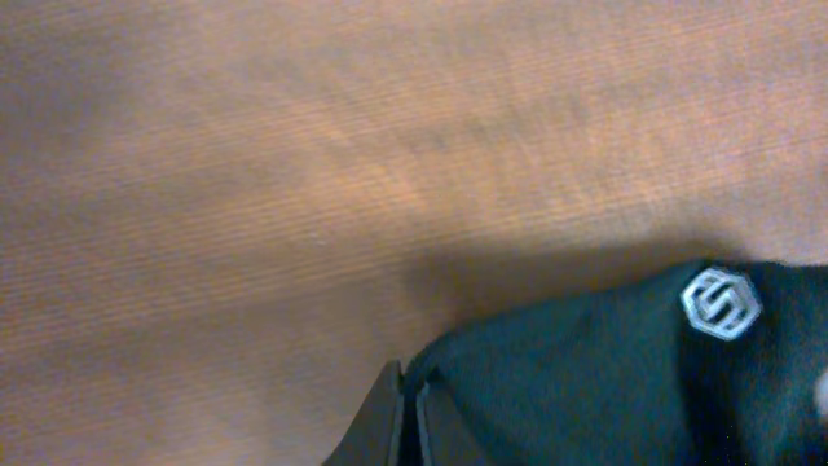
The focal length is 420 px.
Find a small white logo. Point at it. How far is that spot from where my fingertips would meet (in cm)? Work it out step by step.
Where the fingertips would meet: at (410, 382), depth ≈ 9.5 cm
Small white logo: at (716, 302), depth ≈ 11.8 cm
Ahead = object depth - fingertip depth = 11.8 - 9.5 = 2.3 cm
Right of the fingertips ≈ 8.6 cm
Down from the fingertips ≈ -1.4 cm
Straight-line distance = sqrt(ahead^2 + right^2 + down^2) = sqrt(2.3^2 + 8.6^2 + (-1.4)^2) = 9.0 cm
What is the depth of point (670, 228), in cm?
13.5
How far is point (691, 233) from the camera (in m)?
0.135
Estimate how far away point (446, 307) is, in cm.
13.5
